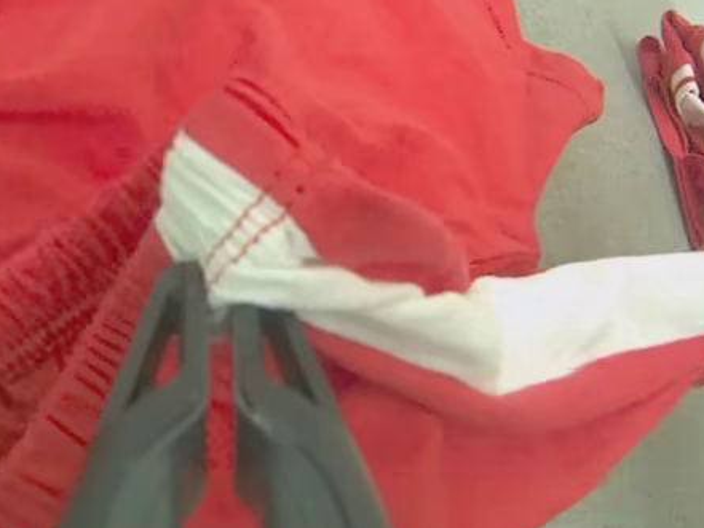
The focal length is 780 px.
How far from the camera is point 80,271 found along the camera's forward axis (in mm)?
131

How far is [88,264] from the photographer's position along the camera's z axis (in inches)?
5.15

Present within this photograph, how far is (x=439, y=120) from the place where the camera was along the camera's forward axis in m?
0.276

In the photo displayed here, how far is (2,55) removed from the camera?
0.149 metres

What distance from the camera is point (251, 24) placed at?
0.215 meters

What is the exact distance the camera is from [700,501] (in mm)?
351

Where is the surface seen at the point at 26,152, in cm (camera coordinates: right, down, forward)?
(-6.4, -2.3, 14.5)

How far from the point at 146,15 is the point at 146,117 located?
0.027m

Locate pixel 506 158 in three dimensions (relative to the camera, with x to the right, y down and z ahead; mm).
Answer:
(55, -39, 300)

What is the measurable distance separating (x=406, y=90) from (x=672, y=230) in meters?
0.205

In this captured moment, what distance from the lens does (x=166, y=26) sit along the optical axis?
183 millimetres

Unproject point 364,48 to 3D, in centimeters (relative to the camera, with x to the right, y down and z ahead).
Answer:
(0.4, -7.1, 25.8)

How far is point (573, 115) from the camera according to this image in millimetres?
352

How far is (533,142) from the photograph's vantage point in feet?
1.068
